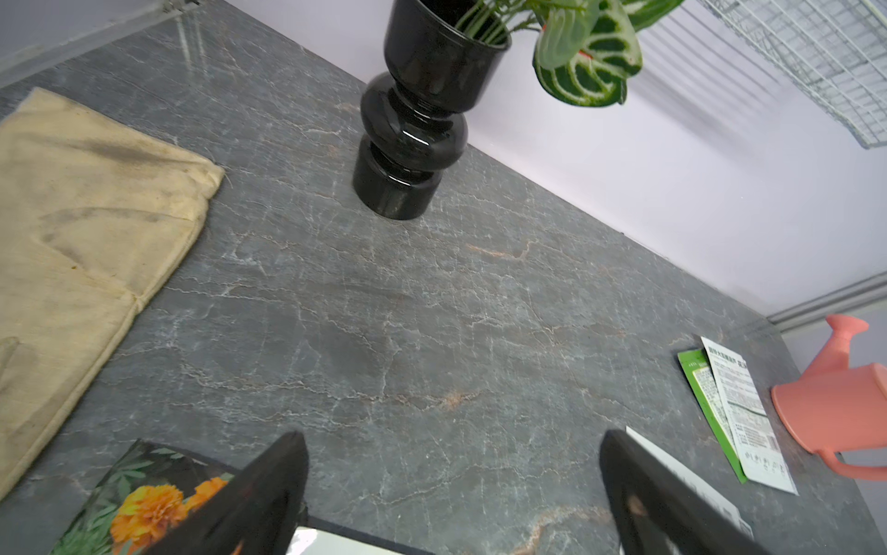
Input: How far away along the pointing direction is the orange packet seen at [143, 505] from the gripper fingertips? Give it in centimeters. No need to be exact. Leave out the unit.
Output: 3
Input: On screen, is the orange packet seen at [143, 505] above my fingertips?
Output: no
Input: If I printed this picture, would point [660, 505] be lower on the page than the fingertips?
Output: yes
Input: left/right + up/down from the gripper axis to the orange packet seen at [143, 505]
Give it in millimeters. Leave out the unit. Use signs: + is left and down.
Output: [162, 89]
